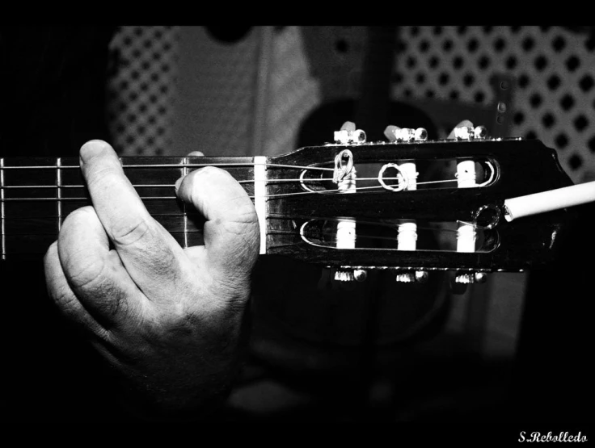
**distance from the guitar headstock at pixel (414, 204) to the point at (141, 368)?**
7.6 in.

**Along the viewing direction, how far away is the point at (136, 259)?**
11.5 in.

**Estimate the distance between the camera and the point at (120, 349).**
12.7 in.

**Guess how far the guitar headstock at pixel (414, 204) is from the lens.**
11.9 in.

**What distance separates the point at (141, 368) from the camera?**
13.1 in.

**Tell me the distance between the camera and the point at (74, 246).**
11.7 in.

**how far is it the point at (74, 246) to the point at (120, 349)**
2.8 in.

